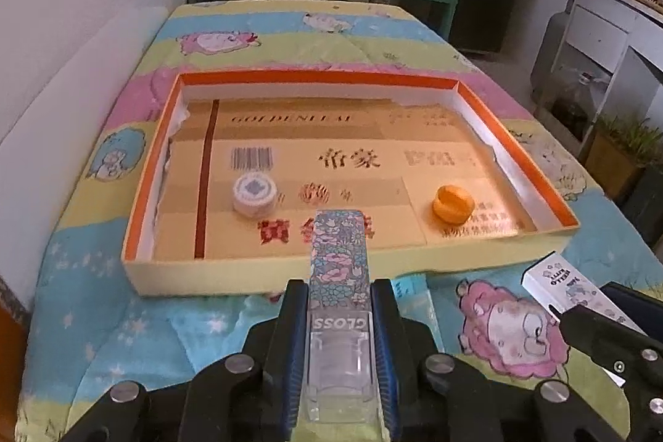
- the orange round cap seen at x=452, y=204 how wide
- Around 0.033 meters across.
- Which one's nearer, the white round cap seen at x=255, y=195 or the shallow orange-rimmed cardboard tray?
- The white round cap is nearer the lens.
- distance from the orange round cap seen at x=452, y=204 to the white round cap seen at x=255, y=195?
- It comes to 0.143 meters.
